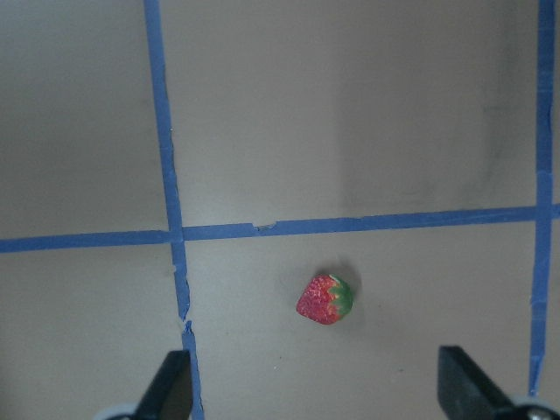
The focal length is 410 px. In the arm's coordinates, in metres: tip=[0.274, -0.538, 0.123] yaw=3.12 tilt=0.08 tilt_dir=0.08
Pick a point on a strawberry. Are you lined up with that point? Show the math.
Strawberry: pixel (325, 301)
Where the gripper would land: (314, 283)
Error right in the picture ~ 0.007 m
Error up in the picture ~ -0.010 m
Picture right, in the arm's axes = (cos(yaw), sin(yaw)) = (cos(3.12), sin(3.12)) = (-1.000, 0.022)
Picture up, in the arm's axes = (-sin(yaw), cos(yaw)) = (-0.022, -1.000)
Move = error right * picture right + error up * picture up = 0.007 * (-1.000, 0.022) + (-0.010) * (-0.022, -1.000) = (-0.007, 0.010) m
New position = tip + move = (0.274, -0.538) + (-0.007, 0.010) = (0.267, -0.528) m
Length of the move = sqrt((-0.007)**2 + 0.010**2) = 0.012 m
Lined up (within 0.02 m)? 0.012 < 0.02, so yes
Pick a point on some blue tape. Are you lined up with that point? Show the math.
Blue tape: pixel (459, 218)
Where the gripper would land: (314, 283)
Error right in the picture ~ 0.095 m
Error up in the picture ~ 0.039 m
Picture right, in the arm's axes = (cos(yaw), sin(yaw)) = (cos(3.12), sin(3.12)) = (-1.000, 0.022)
Picture up, in the arm's axes = (-sin(yaw), cos(yaw)) = (-0.022, -1.000)
Move = error right * picture right + error up * picture up = 0.095 * (-1.000, 0.022) + 0.039 * (-0.022, -1.000) = (-0.096, -0.037) m
New position = tip + move = (0.274, -0.538) + (-0.096, -0.037) = (0.178, -0.575) m
Length of the move = sqrt((-0.096)**2 + (-0.037)**2) = 0.103 m
Lined up (within 0.02 m)? 0.103 >= 0.02, so no
